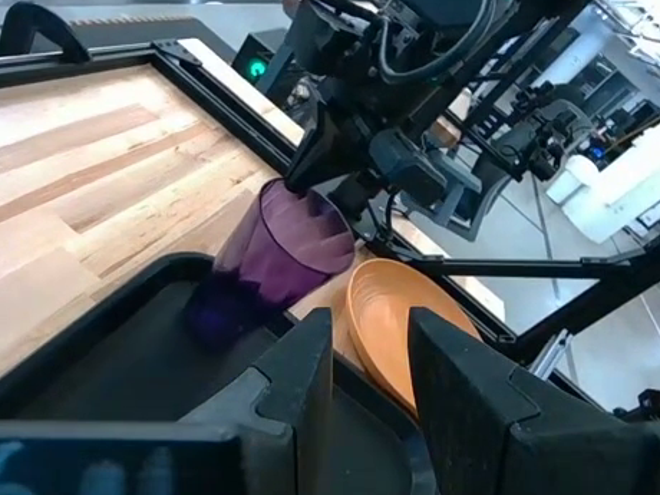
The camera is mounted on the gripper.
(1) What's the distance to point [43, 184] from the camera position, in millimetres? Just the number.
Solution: 442
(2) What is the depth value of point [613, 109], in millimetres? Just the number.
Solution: 4783
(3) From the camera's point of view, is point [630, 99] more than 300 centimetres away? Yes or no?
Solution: Yes.
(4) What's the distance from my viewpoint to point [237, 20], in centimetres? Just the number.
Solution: 359.7
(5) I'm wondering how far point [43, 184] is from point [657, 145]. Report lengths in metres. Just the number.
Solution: 5.467
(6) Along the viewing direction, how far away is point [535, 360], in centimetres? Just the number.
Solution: 69.1
